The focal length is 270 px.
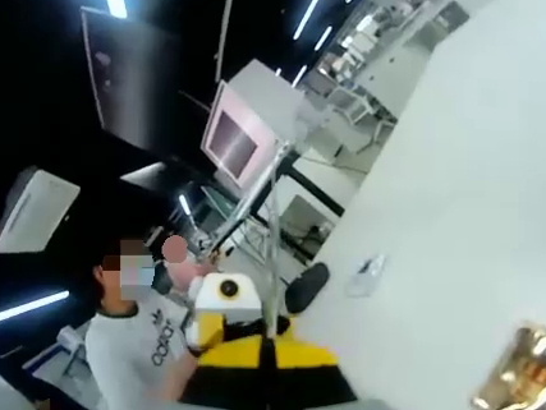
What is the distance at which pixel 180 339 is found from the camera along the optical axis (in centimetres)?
77.4

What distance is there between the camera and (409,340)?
0.620 feet

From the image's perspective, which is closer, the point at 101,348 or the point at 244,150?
the point at 101,348

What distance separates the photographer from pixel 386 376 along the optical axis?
0.18m

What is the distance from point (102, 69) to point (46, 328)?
195.79 inches

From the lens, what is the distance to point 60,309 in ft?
10.87

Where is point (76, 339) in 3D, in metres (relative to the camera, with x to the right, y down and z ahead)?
(-3.653, 2.436, 3.522)

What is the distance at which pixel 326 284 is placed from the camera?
40.5cm

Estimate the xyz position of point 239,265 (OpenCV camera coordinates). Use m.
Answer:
(-0.226, 0.409, 1.795)

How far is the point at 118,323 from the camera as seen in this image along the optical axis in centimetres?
64.7

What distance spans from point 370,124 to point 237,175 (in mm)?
2865

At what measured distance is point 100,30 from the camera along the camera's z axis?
48.2 centimetres

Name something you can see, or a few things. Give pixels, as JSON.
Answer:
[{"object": "gold foil sachet", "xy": [531, 382]}]

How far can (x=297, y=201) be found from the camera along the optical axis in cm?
198.0

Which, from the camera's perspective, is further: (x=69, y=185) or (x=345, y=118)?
(x=345, y=118)

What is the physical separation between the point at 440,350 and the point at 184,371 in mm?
275

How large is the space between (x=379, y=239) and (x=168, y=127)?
0.74m

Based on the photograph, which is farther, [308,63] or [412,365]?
[308,63]
